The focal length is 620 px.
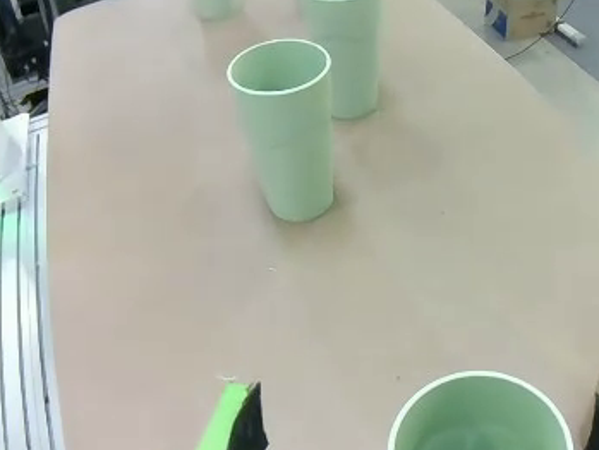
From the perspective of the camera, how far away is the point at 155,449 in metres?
0.464

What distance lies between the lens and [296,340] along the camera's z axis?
1.698 ft

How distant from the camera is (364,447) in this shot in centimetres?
44.2

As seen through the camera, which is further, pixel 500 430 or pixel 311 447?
pixel 311 447

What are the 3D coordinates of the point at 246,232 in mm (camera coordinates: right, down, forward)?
(-53, 8, 611)

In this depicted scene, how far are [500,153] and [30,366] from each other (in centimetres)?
61.6

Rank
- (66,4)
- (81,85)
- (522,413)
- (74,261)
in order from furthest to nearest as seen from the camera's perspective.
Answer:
(66,4) > (81,85) > (74,261) > (522,413)

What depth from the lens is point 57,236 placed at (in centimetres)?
64.6

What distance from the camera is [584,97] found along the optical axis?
7.045 ft

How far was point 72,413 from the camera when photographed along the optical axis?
1.622 ft

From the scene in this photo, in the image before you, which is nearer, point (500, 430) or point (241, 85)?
point (500, 430)

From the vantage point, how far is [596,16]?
8.432 ft

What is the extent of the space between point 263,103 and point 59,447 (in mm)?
444

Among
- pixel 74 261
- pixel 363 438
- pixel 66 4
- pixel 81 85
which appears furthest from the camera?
pixel 66 4

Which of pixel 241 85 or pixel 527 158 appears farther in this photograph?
pixel 527 158

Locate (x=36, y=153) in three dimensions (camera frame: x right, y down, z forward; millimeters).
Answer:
(-456, -119, 993)

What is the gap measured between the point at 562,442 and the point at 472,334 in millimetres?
233

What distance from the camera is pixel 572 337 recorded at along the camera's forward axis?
476 millimetres

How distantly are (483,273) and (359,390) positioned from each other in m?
0.159

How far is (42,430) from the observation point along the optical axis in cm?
64.4

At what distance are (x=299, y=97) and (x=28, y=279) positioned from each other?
0.522 metres

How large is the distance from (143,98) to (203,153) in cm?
16.9

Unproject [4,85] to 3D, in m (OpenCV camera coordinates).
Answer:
(-1.273, -0.578, 2.376)
